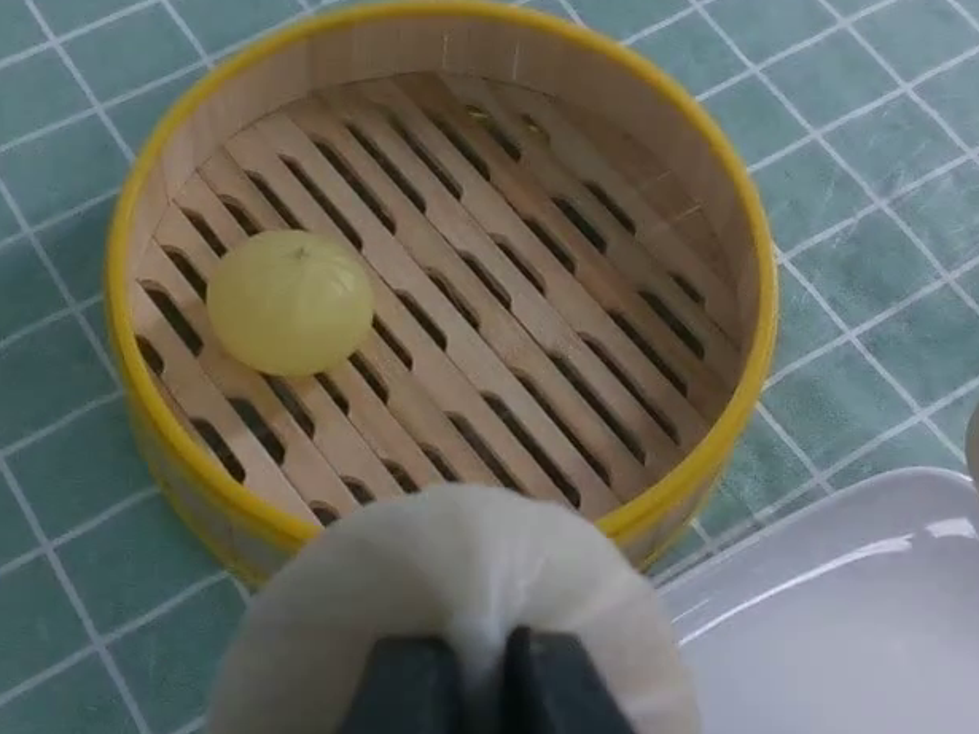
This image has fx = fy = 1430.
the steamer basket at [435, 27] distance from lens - 53.7 cm
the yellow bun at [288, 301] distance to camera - 47.4 cm
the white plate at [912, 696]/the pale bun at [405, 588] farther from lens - the white plate
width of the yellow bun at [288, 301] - 5.7 cm
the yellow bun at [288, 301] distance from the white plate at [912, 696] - 24.4 cm
